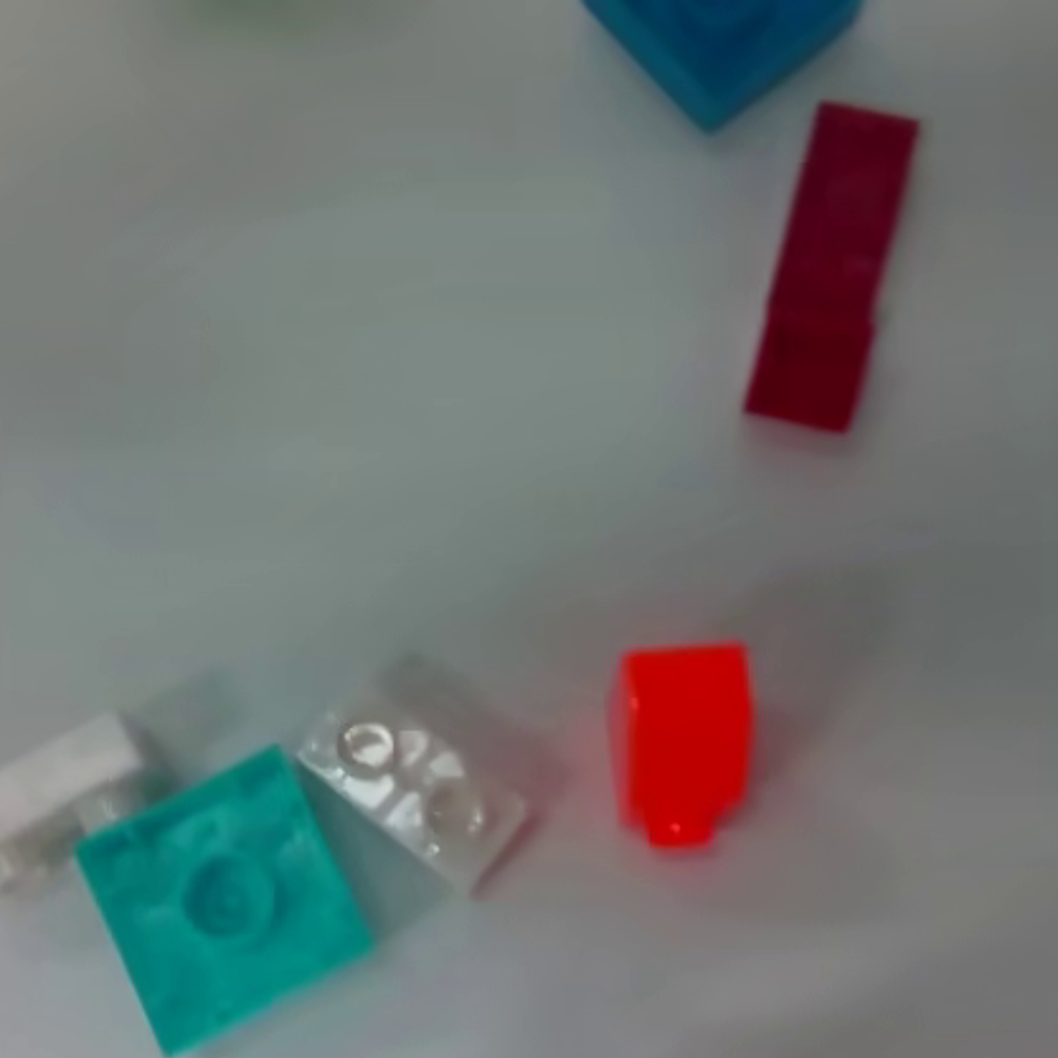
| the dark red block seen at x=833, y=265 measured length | 51mm |
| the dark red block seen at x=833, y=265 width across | 16mm |
